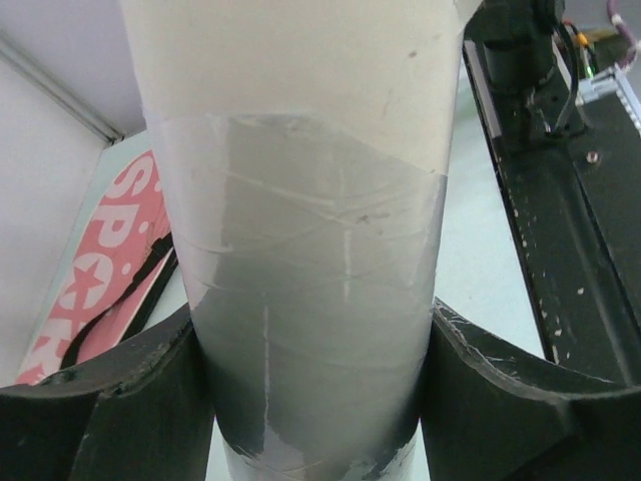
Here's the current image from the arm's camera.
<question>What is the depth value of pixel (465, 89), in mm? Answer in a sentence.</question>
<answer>Pixel (465, 89) lies at roughly 504 mm from the camera.</answer>
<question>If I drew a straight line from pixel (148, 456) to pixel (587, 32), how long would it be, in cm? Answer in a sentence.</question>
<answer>Pixel (587, 32) lies at a distance from pixel (148, 456) of about 56.2 cm.</answer>
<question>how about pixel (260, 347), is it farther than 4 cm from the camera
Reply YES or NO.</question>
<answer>YES</answer>
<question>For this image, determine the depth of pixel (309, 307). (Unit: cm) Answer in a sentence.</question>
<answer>The distance between the lens and pixel (309, 307) is 7.8 cm.</answer>
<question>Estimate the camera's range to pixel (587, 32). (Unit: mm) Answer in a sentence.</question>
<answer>The range from the camera to pixel (587, 32) is 456 mm.</answer>
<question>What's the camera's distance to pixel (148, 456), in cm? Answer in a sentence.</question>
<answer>The estimated depth of pixel (148, 456) from the camera is 7.8 cm.</answer>
